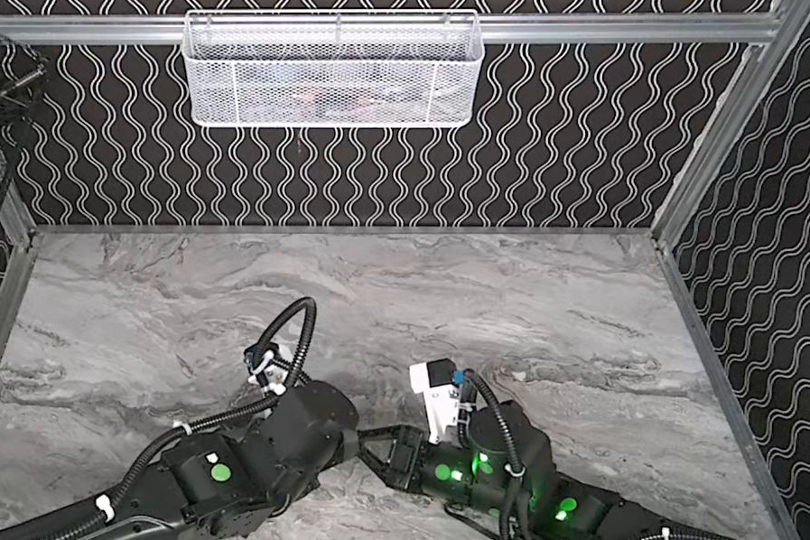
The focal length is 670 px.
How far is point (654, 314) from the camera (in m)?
1.114
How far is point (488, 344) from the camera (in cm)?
107.3
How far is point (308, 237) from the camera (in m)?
1.222
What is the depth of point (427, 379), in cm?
72.9
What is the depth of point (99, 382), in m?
1.026
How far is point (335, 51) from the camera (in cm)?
60.0
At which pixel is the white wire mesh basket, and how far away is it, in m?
(389, 76), 0.962 m
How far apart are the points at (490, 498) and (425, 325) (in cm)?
47.0
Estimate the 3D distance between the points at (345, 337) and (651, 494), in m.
0.485
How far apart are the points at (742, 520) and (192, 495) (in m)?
0.772
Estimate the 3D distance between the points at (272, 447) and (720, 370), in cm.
88.1
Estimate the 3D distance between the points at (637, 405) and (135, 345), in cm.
77.1
